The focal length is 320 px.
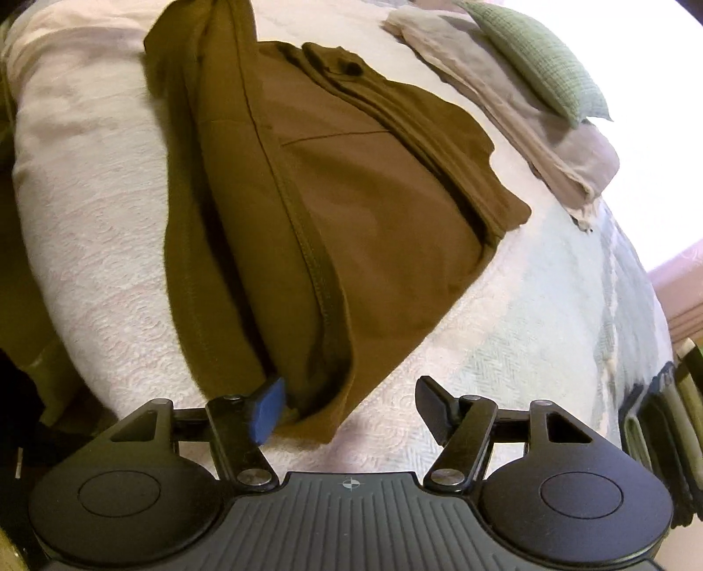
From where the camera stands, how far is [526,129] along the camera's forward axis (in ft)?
1.982

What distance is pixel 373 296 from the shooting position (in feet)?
0.785

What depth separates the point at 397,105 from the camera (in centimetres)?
40.7

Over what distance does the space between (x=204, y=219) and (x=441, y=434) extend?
0.633 ft

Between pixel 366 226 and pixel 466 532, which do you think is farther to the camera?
pixel 366 226

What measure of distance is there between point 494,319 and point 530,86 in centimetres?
69.3

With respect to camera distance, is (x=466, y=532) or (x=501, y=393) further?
(x=501, y=393)

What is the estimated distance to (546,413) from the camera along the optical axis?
0.077 m

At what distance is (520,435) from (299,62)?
0.490 m

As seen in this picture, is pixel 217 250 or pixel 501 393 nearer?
pixel 217 250

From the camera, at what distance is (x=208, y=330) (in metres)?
0.179

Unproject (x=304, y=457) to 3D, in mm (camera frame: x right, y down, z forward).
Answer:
(-22, 93, 178)

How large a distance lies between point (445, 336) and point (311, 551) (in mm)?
254

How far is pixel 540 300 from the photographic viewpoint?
39.0 cm

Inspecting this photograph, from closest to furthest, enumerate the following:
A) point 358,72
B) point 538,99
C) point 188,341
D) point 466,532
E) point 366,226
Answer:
point 466,532 → point 188,341 → point 366,226 → point 358,72 → point 538,99

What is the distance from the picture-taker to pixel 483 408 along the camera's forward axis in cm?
8.6

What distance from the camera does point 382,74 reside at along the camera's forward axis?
1.519 feet

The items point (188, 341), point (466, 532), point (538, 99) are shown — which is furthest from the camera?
point (538, 99)

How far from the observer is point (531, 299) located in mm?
376

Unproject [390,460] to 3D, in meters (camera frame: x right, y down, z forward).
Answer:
(0.034, 0.108, 0.202)

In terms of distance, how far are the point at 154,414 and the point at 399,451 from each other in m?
0.175

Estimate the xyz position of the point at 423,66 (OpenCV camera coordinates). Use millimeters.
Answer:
(197, -568, 608)

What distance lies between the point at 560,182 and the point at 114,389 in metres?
0.881
